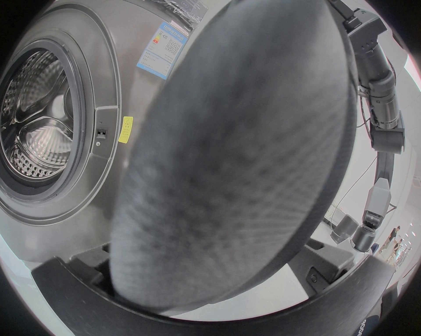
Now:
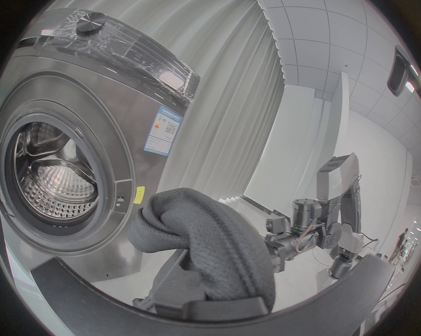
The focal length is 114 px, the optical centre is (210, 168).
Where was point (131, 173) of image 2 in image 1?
[118, 97]
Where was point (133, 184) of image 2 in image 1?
[119, 113]
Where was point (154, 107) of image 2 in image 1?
[154, 21]
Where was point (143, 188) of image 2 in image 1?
[130, 119]
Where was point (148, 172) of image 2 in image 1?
[140, 97]
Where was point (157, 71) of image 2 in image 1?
out of view
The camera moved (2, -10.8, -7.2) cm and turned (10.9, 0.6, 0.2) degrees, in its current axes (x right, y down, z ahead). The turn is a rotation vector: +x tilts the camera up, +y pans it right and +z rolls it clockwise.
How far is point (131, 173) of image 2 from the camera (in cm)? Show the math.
In image 1: (118, 97)
Lens distortion: too large to triangulate
Estimated depth ≈ 23.7 cm
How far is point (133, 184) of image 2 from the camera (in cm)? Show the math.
In image 1: (119, 113)
Lens distortion: too large to triangulate
Estimated depth ≈ 24.8 cm
